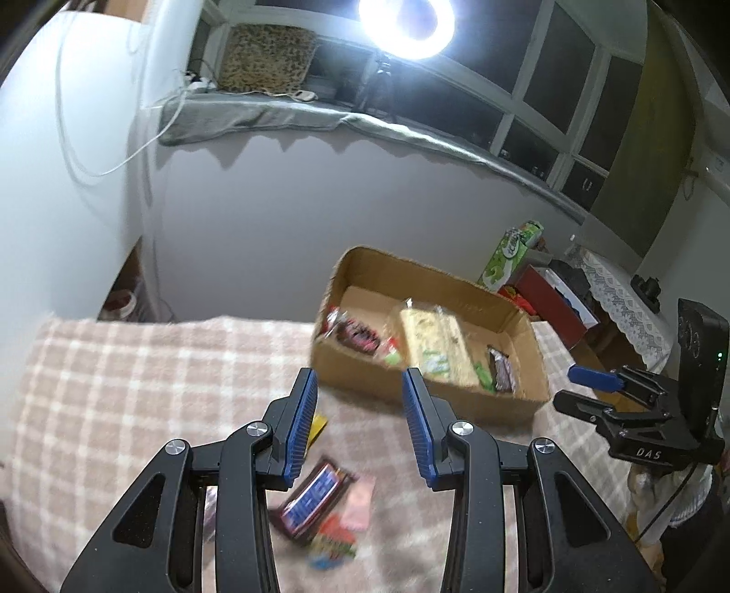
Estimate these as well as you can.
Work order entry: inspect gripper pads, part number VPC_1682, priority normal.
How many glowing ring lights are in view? Just one
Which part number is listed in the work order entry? VPC_1682
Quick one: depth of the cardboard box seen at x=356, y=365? around 22.7 centimeters
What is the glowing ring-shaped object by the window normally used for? It is used to give even lighting, often for photos or video.
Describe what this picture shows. Black gripper jaws with blue pads reach over a checked cloth holding packaged snacks and an open cardboard box, with a lit ring light by a window behind.
